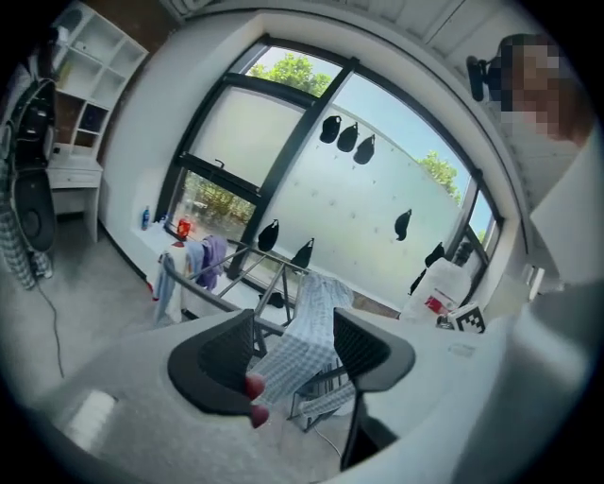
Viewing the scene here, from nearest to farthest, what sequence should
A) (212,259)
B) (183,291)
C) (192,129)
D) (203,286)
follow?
(183,291), (212,259), (203,286), (192,129)

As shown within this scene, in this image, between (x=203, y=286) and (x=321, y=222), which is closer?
(x=203, y=286)

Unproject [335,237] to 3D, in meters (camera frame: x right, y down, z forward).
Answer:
(0.291, -0.025, 1.078)

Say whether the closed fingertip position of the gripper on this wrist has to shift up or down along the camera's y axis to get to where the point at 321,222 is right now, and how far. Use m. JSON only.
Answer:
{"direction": "up", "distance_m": 0.192}

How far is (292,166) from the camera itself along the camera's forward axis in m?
0.951

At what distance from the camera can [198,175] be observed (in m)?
0.946

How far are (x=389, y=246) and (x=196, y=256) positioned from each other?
4.249 ft

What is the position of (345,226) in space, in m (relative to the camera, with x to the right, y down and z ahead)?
(0.368, -0.112, 1.056)

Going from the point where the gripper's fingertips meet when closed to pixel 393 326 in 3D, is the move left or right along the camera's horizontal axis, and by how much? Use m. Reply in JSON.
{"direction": "right", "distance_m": 0.040}

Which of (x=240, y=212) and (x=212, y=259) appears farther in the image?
(x=240, y=212)

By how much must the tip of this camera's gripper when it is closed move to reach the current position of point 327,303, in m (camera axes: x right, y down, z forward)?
(0.108, 0.197, 0.424)

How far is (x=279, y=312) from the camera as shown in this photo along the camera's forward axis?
104.2cm

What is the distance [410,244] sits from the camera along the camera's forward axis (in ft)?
3.463

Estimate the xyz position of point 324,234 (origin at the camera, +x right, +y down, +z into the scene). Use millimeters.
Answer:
(202, -47, 1078)

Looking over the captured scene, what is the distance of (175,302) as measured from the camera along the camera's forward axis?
434 mm

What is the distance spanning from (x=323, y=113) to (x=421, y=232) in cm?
125.4

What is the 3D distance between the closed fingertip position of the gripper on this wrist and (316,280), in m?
0.593

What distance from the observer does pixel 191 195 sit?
42.55 inches

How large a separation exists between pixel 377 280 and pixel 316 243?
0.644m

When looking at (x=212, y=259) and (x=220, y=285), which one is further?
(x=220, y=285)

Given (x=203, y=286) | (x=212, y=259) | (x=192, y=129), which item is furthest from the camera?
(x=192, y=129)

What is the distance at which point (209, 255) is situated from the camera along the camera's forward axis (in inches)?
22.24

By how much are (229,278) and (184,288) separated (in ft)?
2.071

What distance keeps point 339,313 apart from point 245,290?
1125mm

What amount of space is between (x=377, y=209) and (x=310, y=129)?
0.762 m

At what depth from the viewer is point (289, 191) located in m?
1.021

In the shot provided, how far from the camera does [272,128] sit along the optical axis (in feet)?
2.903
